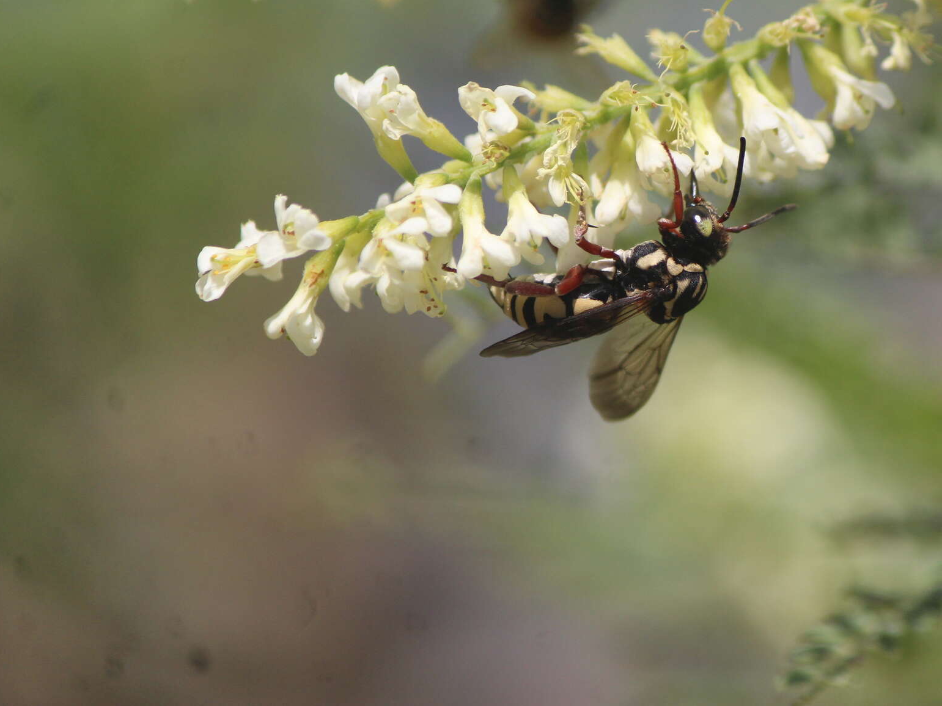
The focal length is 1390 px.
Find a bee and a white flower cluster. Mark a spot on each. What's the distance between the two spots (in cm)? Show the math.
Bee: at (626, 296), depth: about 7.0 cm
White flower cluster: at (533, 179), depth: about 6.3 cm
Offset in the image plane: about 0.7 cm
Depth offset = 7.0 - 6.3 = 0.7 cm
Distance = sqrt(offset in the image plane^2 + depth offset^2) = sqrt(0.7^2 + 0.7^2) = 1.0 cm
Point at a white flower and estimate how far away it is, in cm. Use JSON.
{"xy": [260, 249], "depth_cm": 5.8}
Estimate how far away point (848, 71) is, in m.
0.067
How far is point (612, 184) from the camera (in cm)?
6.3
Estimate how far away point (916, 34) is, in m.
0.065
